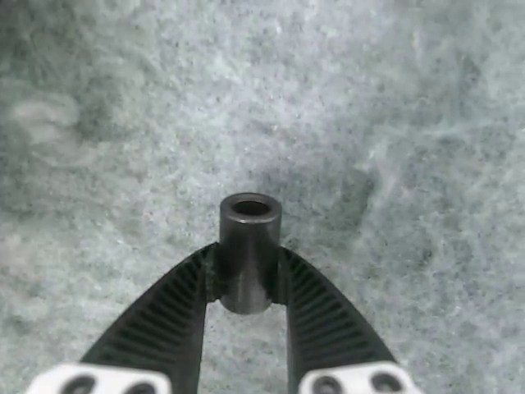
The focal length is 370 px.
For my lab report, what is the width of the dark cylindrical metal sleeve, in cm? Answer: approximately 1.9cm
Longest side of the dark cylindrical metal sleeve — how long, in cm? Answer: approximately 3.9cm
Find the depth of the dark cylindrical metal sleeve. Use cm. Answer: approximately 11.2cm
